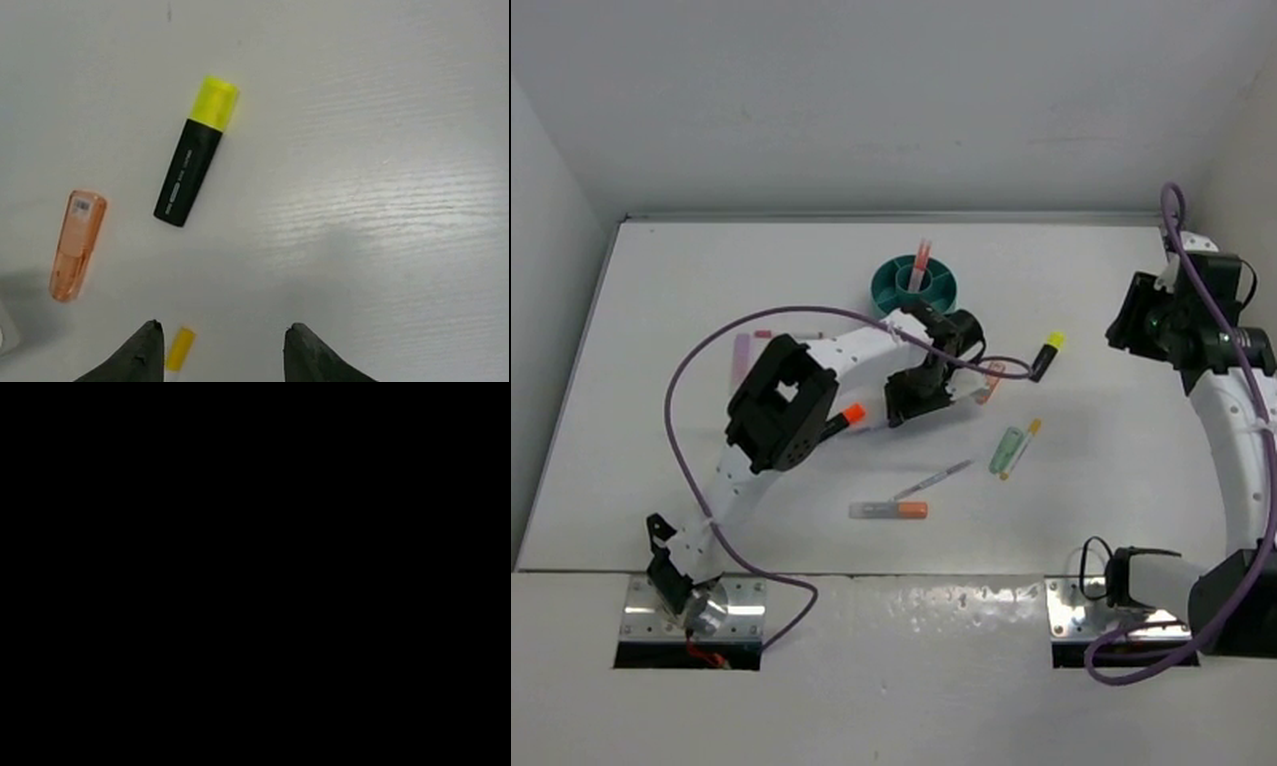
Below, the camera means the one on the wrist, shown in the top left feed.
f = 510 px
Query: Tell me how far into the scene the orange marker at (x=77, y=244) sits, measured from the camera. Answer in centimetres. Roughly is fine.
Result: 38 centimetres
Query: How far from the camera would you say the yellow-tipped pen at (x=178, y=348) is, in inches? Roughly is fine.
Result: 15 inches
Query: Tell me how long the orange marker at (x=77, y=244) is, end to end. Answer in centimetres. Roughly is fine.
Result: 8 centimetres
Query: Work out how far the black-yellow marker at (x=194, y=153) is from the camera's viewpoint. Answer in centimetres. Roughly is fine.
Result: 35 centimetres
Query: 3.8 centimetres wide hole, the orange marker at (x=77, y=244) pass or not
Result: yes
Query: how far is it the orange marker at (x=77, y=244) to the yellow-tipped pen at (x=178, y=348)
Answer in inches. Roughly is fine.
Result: 4 inches
